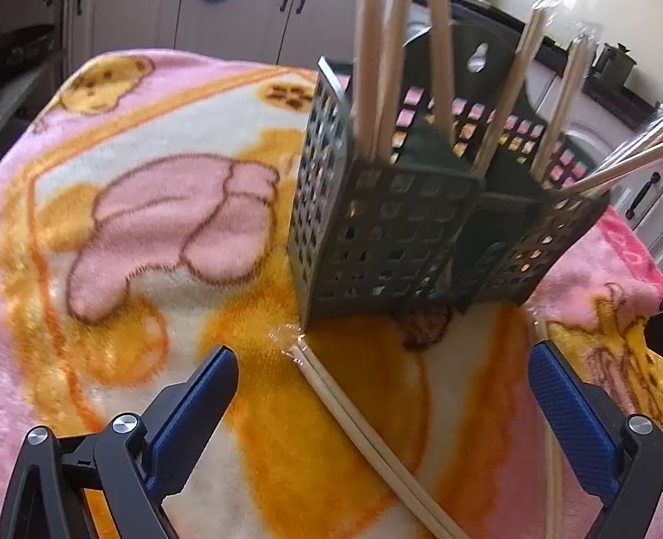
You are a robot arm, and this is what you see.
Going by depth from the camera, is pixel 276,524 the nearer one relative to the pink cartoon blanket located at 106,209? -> Yes.
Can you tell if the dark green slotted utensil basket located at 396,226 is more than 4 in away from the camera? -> Yes.
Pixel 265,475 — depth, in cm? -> 13.9 cm from the camera.
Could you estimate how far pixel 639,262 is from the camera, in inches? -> 13.8 in from the camera.
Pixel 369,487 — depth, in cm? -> About 14.4 cm.
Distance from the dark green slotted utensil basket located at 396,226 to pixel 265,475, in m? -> I get 0.126 m.
